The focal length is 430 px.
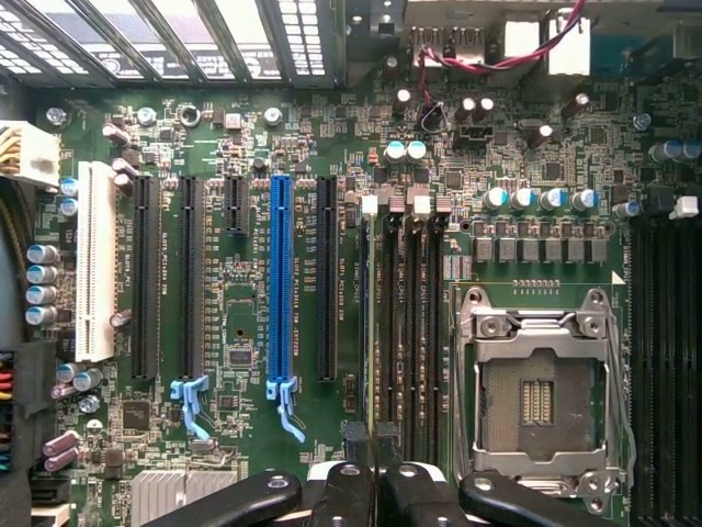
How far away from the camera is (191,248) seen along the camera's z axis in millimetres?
193

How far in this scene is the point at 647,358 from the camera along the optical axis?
196 mm

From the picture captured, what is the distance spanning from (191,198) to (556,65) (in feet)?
0.533

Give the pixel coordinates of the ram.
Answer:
(371, 320)

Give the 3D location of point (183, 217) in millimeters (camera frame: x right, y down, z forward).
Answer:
(-74, -23, 193)

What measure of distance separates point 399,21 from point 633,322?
0.169m

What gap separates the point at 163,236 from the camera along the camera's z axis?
198mm

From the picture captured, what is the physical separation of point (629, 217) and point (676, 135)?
47 millimetres

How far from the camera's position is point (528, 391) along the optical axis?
0.195m

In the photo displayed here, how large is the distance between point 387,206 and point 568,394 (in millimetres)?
119

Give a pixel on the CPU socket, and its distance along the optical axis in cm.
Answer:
[543,384], 19.6 cm

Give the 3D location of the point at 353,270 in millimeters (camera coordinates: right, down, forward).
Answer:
(2, 1, 199)

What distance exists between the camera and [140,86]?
0.651 feet

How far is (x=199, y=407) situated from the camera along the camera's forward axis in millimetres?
189

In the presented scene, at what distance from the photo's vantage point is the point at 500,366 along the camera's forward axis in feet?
0.640

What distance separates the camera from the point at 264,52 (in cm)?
17.0
